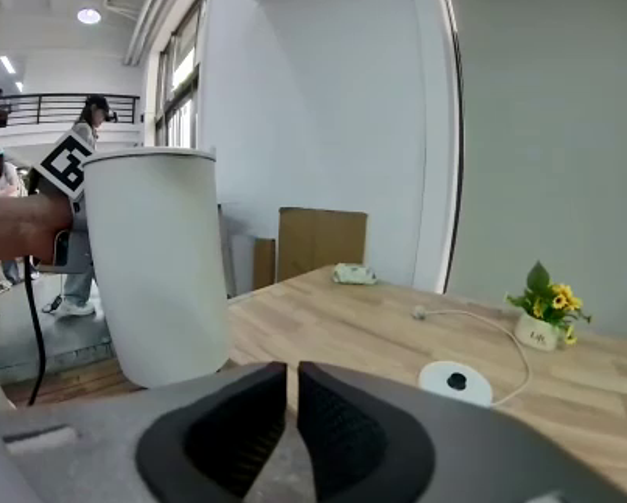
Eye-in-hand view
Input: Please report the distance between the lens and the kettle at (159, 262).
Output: approx. 0.167 meters
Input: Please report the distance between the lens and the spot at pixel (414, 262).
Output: approx. 1.000 meters
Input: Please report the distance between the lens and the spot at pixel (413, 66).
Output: approx. 0.832 meters
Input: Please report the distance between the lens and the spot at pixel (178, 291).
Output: approx. 0.180 meters
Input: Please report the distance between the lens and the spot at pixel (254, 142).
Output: approx. 1.614 meters
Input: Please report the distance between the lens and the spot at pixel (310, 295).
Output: approx. 0.818 meters
